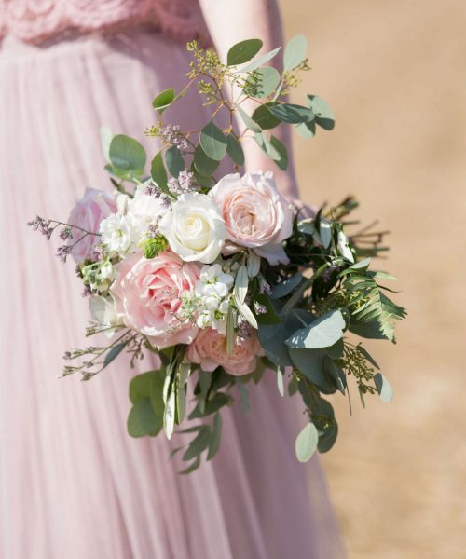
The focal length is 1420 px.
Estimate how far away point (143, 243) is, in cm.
135.5
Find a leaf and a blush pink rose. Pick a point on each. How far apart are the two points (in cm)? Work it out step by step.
Leaf: pixel (319, 332), depth ≈ 134.6 cm
Blush pink rose: pixel (155, 296), depth ≈ 135.8 cm
Gap in the image plane ≈ 15.9 cm
Depth gap = 135.8 - 134.6 = 1.2 cm
Distance = √(gap in the image plane² + depth gap²) = √(15.9² + 1.2²) = 15.9 cm
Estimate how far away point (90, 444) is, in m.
1.524
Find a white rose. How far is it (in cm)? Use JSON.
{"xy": [194, 228], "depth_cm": 133.4}
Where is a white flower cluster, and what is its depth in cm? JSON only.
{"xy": [130, 222], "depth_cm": 136.8}
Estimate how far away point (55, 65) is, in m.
1.589
